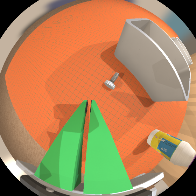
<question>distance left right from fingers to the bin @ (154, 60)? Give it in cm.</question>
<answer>Something like 9 cm right.</answer>
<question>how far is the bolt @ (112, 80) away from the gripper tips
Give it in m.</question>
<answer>The bolt @ (112, 80) is 0.05 m away.</answer>
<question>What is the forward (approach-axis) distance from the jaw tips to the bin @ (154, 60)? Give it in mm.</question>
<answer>Roughly 12 mm.</answer>
